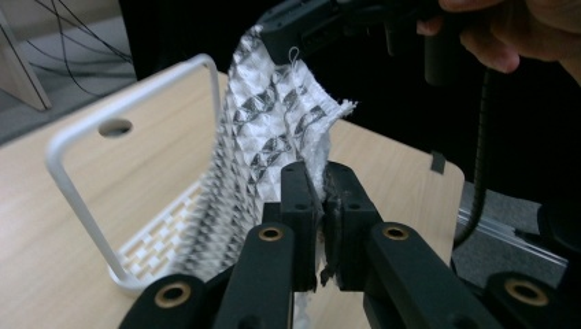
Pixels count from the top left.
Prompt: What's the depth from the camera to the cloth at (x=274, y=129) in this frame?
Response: 15.6 cm

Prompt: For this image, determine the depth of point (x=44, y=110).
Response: 143.3 cm

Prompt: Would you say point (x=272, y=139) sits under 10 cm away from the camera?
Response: no

